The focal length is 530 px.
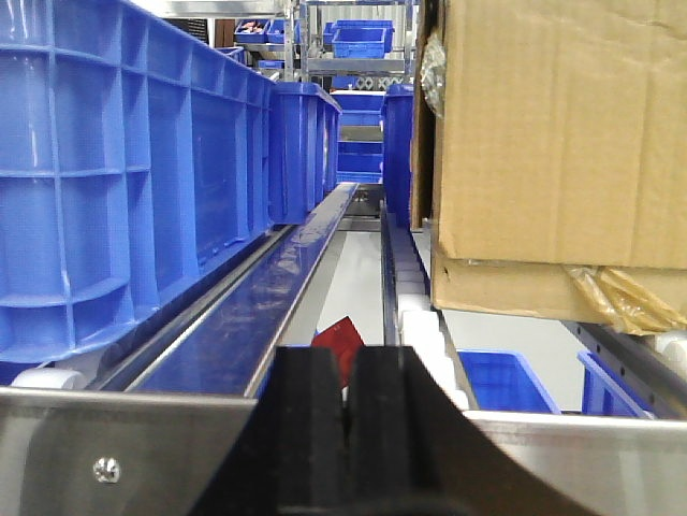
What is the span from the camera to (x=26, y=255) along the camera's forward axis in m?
0.231

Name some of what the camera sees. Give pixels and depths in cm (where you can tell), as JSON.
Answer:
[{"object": "red package", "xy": [338, 342]}, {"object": "cardboard box", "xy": [558, 141], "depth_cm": 29.2}, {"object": "steel rail", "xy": [119, 441], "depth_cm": 18.9}]

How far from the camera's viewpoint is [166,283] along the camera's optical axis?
32.8cm

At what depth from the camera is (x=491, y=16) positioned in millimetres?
283

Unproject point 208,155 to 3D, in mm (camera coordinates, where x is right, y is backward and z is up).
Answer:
(-99, -397, 65)

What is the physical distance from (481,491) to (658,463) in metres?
0.156

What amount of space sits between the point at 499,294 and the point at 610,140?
0.345 ft

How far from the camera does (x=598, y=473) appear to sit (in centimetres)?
18.5

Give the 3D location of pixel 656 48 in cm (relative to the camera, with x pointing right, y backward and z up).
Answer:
(16.5, -28.1, 10.1)

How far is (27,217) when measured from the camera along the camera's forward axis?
22.5 cm

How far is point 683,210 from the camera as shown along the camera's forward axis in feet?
0.977

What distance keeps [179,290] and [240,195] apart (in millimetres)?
167

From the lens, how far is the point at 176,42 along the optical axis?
1.024 feet

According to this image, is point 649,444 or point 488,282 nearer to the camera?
point 649,444

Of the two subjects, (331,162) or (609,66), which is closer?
(609,66)

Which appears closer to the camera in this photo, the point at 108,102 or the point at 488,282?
the point at 108,102

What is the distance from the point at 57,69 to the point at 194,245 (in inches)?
6.18

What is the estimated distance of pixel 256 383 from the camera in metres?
0.238
